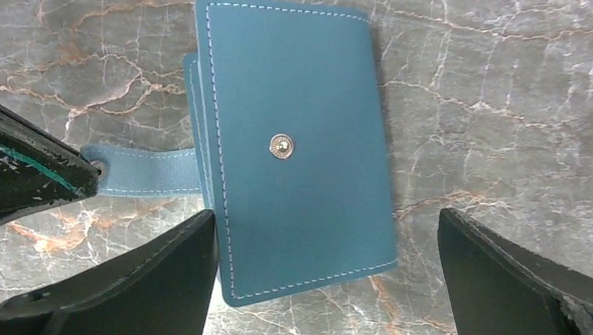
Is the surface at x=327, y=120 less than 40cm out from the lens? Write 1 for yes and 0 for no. 1
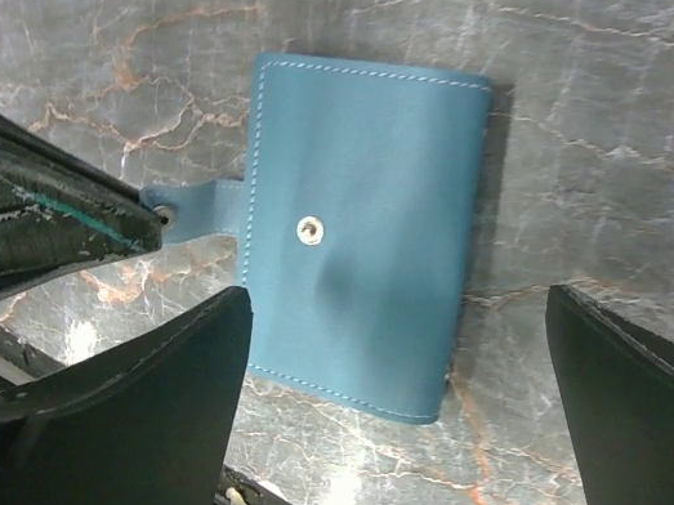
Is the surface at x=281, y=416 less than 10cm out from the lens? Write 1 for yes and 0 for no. 0
